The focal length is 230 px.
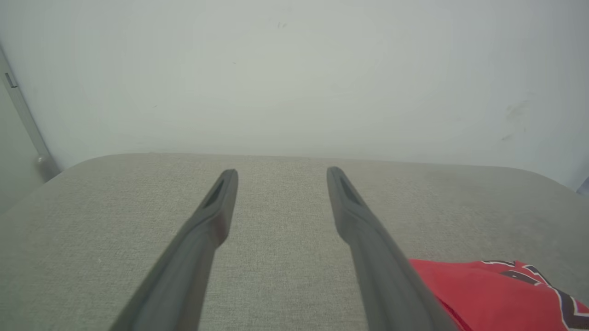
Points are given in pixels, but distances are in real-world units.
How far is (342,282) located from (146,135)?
0.639 metres

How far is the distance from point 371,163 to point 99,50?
0.686 meters

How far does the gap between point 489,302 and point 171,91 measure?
68.4 centimetres

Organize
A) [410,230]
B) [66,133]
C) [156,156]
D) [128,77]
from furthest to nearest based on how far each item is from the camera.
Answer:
[66,133], [128,77], [156,156], [410,230]

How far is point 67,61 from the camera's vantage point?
526 mm

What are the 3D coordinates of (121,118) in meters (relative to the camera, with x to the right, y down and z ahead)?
(-0.465, -0.106, 0.604)

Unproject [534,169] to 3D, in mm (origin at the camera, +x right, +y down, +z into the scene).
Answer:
(881, 43, 781)

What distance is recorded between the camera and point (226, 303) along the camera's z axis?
0.210 m

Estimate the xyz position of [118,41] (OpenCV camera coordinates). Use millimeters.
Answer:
(-407, -273, 512)

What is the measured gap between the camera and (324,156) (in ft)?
2.261

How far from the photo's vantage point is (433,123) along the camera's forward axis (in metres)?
0.669

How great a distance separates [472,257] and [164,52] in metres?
0.700

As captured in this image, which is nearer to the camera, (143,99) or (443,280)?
(443,280)

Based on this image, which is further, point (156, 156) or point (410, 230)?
point (156, 156)

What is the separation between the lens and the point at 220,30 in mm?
514

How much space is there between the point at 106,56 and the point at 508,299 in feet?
2.642

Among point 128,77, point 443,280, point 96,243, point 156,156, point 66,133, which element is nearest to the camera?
point 443,280

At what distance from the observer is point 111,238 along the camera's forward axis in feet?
0.869

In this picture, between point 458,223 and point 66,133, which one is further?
point 66,133

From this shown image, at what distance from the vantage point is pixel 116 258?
9.56 inches

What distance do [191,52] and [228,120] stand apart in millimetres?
183

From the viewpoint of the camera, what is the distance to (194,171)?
16.23 inches

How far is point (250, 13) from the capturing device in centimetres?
50.1
